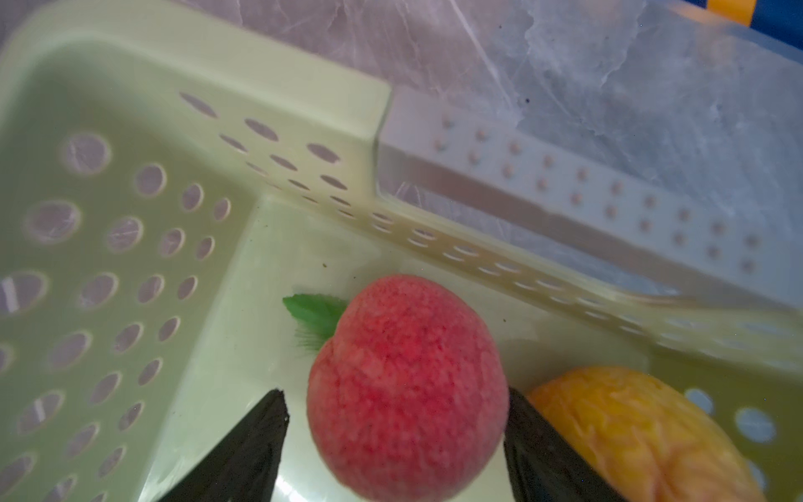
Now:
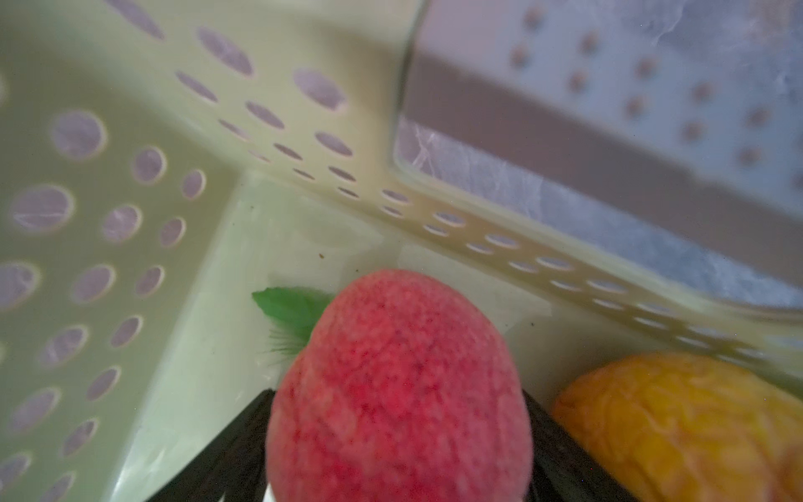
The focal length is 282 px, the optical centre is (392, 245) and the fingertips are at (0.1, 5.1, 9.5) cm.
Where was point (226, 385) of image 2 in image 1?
[252, 373]
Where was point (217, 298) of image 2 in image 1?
[237, 304]
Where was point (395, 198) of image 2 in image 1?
[382, 218]
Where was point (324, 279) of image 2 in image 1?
[339, 288]
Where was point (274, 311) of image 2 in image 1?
[300, 313]
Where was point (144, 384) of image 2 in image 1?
[178, 375]
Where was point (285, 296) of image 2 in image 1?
[310, 301]
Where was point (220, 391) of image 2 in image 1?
[247, 378]
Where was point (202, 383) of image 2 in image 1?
[228, 374]
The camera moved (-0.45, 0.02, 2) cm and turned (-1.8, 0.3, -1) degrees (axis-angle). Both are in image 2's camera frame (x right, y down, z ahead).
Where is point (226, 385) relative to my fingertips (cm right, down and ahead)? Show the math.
Same point in image 1: (252, 373)
Lens distortion: small
Without the rotation = (252, 373) rotated by (1.8, -0.3, 1) degrees = (250, 360)
Disparity in y = 360 - 385 = -25 px
Pixels from centre = 360 - 245 = 115 px
Depth = (focal length * move down - pixels from centre * move ahead) / disparity = (282 * 0.02 - 115 * 2) / (-25) = (5.64 - 230) / (-25) = -224.36 / (-25) = 9.0 cm
Right of the camera: about -5.3 cm
Down from the camera: about 4.1 cm
From the fingertips = (right, down, depth) - fingertips = (-5.3, 4.1, 9.0) - (0.1, 5.1, 9.5) = (-5.4, -1.0, -0.5) cm
Between the fingers? no
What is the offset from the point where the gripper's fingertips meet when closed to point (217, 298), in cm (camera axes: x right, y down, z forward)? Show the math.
Same point in image 1: (237, 304)
Lens distortion: small
Without the rotation = (237, 304) rotated by (1.8, -0.3, 1) degrees = (235, 292)
Disparity in x = 235 - 217 = 18 px
Pixels from centre = 235 - 392 = -157 px
Depth = (focal length * move right - pixels from centre * move ahead) / disparity = (282 * (-0.45) - (-157) * 2) / 18 = (-126.9 - (-314)) / 18 = 187.1 / 18 = 10.4 cm
Right of the camera: about -6.5 cm
Down from the camera: about 1.8 cm
From the fingertips = (right, down, depth) - fingertips = (-6.5, 1.8, 10.4) - (0.1, 5.1, 9.5) = (-6.6, -3.3, 0.9) cm
Between the fingers? no
